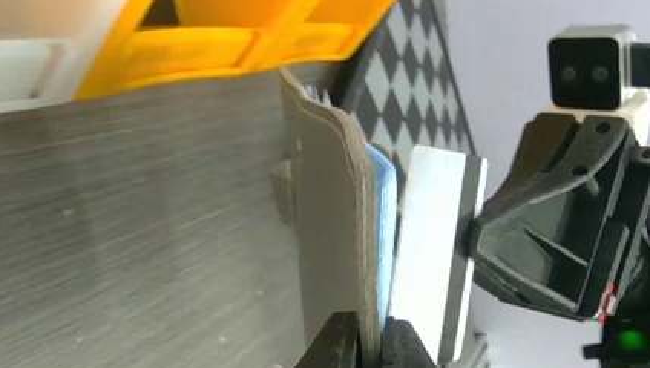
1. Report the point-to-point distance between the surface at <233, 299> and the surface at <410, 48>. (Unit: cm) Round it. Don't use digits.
Thirty-one centimetres.
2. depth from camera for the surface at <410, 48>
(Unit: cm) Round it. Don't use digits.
Fifty-nine centimetres.
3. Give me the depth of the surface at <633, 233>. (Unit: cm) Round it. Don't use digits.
Thirty-one centimetres.
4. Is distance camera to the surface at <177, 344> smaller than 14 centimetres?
No.
